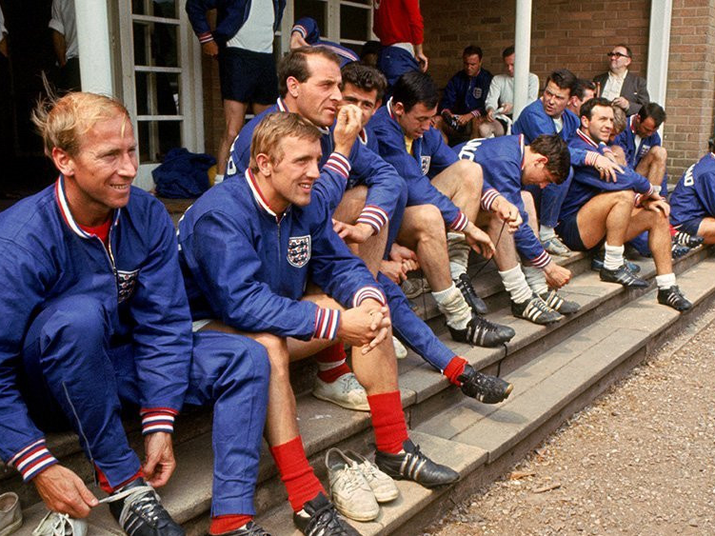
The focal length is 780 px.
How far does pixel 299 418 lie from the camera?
2717 mm

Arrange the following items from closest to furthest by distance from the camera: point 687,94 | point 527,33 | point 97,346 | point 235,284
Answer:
point 97,346 < point 235,284 < point 527,33 < point 687,94

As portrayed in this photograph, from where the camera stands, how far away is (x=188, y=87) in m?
6.36

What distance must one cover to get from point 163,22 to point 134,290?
4.48 m

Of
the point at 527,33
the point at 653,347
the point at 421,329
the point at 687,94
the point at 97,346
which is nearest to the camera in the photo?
the point at 97,346

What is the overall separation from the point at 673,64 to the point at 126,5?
601 cm

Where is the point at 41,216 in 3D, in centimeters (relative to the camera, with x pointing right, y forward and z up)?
(-78, 195, 13)

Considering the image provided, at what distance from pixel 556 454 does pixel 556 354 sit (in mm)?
902

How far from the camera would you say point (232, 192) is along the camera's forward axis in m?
2.40

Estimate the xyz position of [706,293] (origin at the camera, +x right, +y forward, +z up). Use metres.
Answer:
(2.56, 5.67, -0.19)

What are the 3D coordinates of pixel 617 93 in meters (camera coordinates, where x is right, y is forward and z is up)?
(2.72, 8.13, 1.83)

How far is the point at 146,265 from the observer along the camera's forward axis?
7.09 ft

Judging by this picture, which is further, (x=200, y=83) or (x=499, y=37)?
(x=499, y=37)

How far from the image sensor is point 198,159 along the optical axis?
19.7 feet

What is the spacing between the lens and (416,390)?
3.06m

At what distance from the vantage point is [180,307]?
220 cm

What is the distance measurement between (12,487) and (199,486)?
0.47 m

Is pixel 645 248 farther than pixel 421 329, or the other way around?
pixel 645 248

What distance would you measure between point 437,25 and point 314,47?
6.71 metres

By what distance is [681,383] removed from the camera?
4.22 m

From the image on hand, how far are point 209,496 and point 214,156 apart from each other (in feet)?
14.9

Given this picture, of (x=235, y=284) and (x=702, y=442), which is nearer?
(x=235, y=284)

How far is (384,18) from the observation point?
20.6ft
